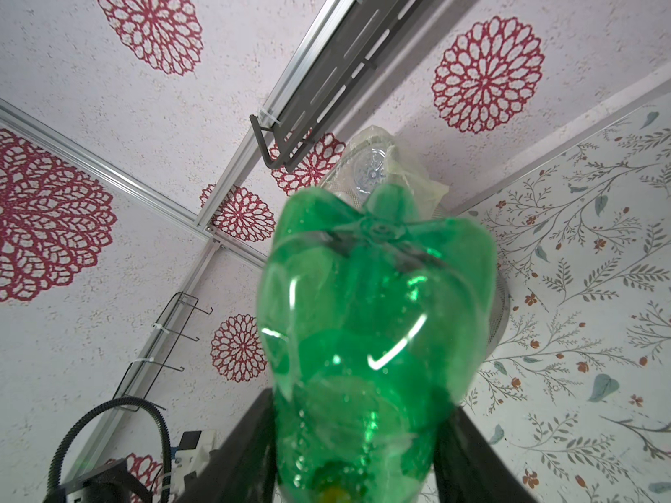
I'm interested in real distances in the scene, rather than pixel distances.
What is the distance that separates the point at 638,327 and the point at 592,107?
36.6 cm

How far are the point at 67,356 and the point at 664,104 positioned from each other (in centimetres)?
109.4

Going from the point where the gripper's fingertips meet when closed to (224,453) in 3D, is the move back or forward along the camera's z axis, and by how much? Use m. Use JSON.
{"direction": "back", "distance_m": 0.027}

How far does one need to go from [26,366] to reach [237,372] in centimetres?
39.2

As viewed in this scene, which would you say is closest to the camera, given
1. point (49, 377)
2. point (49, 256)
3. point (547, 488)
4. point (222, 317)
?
point (547, 488)

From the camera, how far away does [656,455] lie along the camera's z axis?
235 millimetres

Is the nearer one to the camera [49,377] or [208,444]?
[208,444]

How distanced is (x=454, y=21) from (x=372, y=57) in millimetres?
157

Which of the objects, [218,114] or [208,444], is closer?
[208,444]

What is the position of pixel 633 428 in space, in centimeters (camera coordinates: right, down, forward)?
(28.9, 16.0, 25.4)

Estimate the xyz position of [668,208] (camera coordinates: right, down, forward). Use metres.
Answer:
(0.397, -0.047, 0.304)

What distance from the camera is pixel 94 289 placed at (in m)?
0.67

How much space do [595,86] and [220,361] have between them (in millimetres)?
958

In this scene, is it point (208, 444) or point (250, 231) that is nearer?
point (208, 444)

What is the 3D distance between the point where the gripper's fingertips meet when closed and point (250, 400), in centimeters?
79.0

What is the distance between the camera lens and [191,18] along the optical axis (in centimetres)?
47.4

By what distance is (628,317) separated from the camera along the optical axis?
0.29 meters

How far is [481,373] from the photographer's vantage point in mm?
400

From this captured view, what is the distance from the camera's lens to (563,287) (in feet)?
1.18

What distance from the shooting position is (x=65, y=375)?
0.59m

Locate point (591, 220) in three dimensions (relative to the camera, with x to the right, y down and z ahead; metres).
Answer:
(0.361, -0.041, 0.369)

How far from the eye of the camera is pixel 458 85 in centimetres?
46.8

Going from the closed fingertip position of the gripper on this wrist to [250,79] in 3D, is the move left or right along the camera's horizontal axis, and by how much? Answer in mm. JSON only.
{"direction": "left", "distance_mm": 161}

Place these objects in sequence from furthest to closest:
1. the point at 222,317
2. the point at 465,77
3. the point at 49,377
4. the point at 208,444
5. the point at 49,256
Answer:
the point at 222,317
the point at 49,256
the point at 49,377
the point at 465,77
the point at 208,444

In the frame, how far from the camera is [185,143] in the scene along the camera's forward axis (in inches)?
25.99

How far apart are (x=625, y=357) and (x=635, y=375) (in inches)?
0.70

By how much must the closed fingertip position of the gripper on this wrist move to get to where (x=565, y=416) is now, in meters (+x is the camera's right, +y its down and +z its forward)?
(0.251, 0.123, 0.203)
